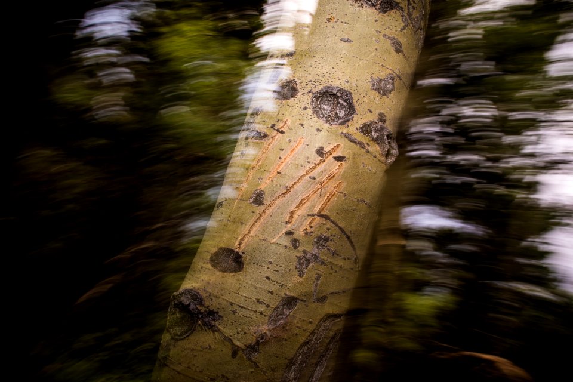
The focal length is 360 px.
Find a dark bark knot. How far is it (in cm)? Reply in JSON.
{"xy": [188, 314], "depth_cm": 48.5}
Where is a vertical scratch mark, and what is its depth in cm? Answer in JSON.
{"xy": [282, 196], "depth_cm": 49.7}
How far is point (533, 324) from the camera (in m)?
0.61
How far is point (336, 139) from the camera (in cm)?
51.8
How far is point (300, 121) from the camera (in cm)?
51.9
